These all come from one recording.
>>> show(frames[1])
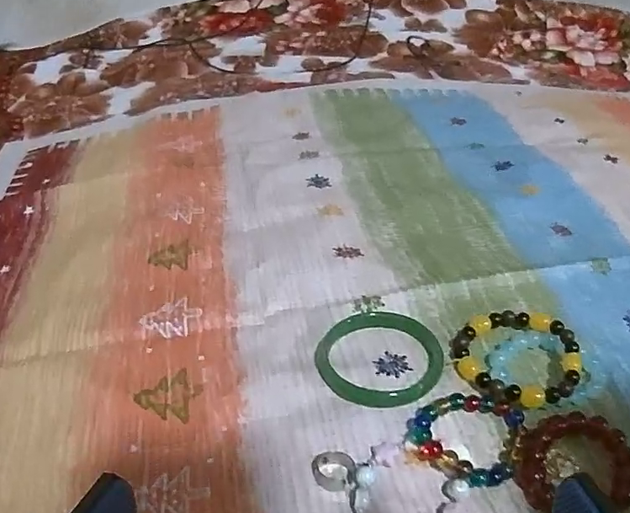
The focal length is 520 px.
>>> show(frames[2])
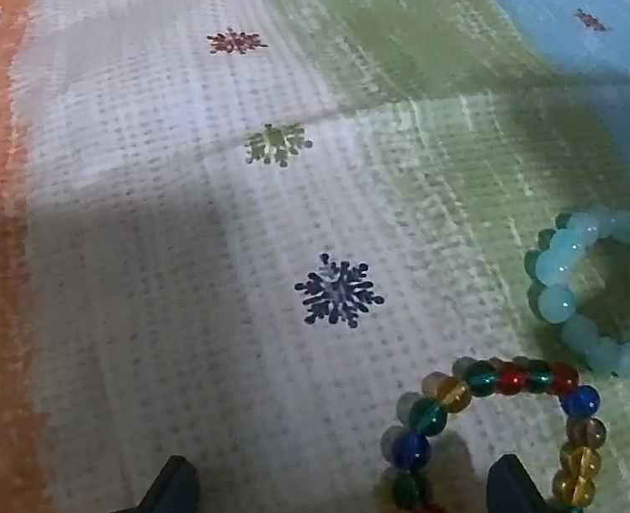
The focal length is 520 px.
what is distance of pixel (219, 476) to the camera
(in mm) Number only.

116

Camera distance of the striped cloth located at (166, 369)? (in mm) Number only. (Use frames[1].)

300

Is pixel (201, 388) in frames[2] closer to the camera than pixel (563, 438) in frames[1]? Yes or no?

Yes

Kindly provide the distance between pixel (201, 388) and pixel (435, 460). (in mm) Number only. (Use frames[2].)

63

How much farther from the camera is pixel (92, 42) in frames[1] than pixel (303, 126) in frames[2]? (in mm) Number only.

711

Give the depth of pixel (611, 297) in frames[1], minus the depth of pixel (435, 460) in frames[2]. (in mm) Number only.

216

